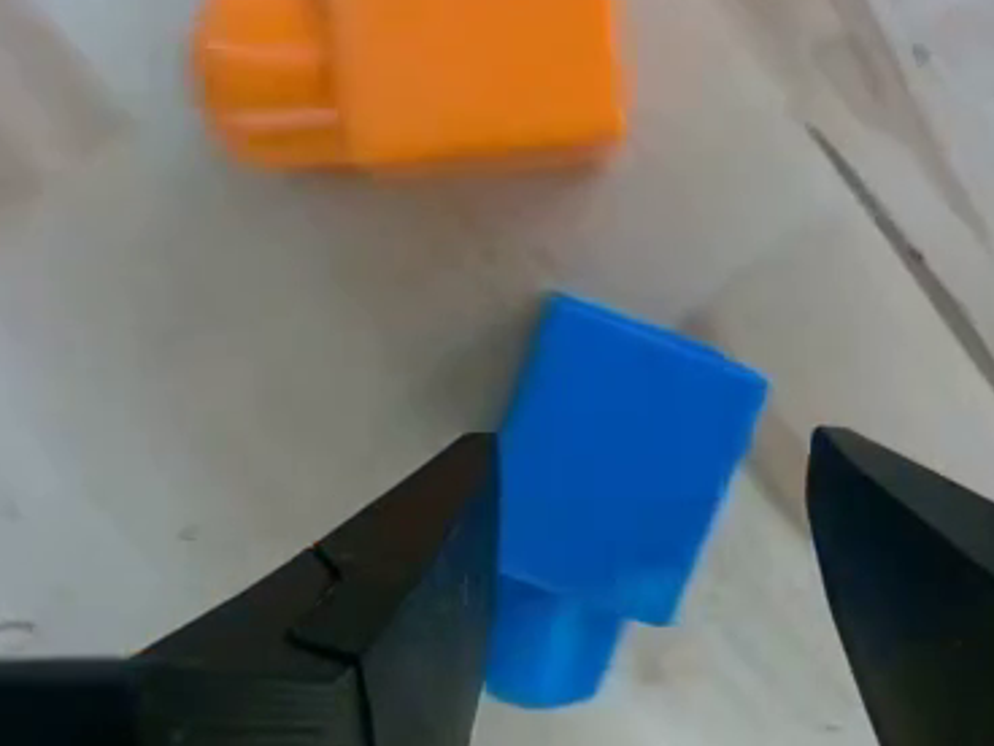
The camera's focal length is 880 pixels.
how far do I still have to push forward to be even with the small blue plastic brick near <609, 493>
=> 8 mm.
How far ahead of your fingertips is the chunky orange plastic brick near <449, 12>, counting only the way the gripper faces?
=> 25 mm in the pointing direction.
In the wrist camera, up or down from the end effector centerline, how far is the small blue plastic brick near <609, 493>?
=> Looks like 7 mm down.
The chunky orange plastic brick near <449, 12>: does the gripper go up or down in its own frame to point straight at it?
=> Move the gripper up.
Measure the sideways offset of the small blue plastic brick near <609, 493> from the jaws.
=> Best guess: 8 mm left.
